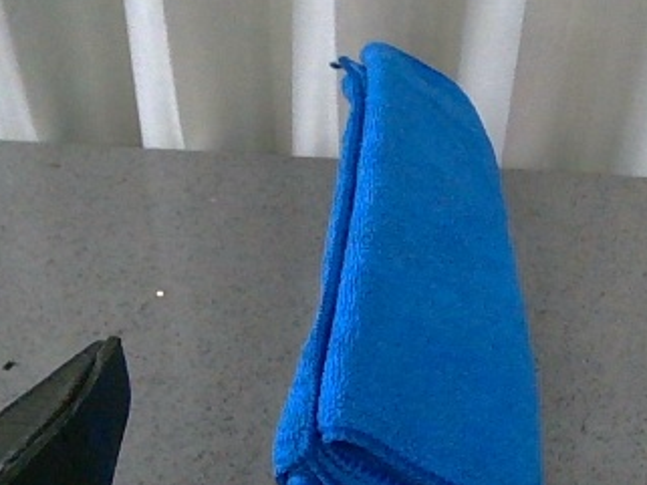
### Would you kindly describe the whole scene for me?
A folded, bright blue towel lies on a grey speckled surface. Behind it is a pale backdrop with vertical light and darker bands. A dark object, likely part of the gripper, shows at the lower left edge.

### What depth does the camera see the towel located at [424, 314] at, in cm? Just the number.
32.6

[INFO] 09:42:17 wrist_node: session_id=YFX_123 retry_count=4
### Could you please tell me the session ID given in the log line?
The session ID is YFX_123.

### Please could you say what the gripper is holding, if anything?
Nothing visible.

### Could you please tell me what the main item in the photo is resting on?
A grey speckled surface.

